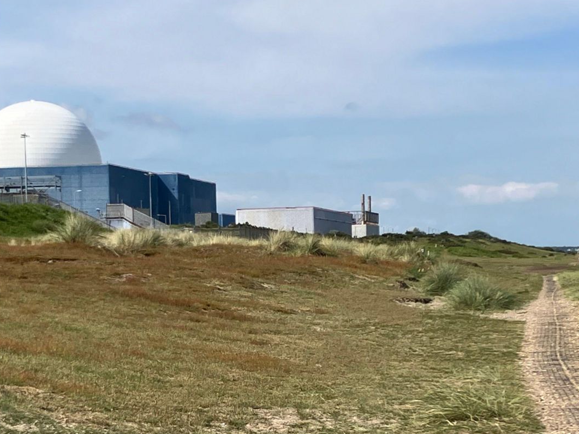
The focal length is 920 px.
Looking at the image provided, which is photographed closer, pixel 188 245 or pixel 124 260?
pixel 124 260

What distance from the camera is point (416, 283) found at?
36275 mm

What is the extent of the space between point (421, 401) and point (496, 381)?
173cm

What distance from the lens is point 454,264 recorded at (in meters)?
42.1

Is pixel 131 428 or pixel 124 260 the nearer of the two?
pixel 131 428

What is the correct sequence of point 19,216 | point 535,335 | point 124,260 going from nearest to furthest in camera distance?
point 535,335 → point 124,260 → point 19,216

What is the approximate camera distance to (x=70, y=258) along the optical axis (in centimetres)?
3037

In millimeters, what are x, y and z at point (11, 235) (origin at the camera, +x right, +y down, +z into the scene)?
(-18713, 1250, 60870)

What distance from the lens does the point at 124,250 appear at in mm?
35900

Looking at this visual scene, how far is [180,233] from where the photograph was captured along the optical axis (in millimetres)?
46748

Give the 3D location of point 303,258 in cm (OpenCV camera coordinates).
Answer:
(57, 178, 3995)

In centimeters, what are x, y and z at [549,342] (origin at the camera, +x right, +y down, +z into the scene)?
(492, 239, 1807)

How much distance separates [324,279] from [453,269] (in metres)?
4.69

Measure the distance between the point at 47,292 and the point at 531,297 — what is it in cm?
1639

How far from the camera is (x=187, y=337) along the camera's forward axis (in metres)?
16.5

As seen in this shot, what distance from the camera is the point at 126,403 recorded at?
10084mm

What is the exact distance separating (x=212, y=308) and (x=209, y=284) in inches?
205

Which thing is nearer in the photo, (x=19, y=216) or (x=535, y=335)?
(x=535, y=335)

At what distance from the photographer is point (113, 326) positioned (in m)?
16.7

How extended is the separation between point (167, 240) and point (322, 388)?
3086 cm

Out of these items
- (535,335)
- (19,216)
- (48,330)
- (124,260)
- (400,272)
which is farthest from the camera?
(19,216)

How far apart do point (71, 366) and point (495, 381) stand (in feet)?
18.9

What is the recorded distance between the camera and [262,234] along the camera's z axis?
65606 mm
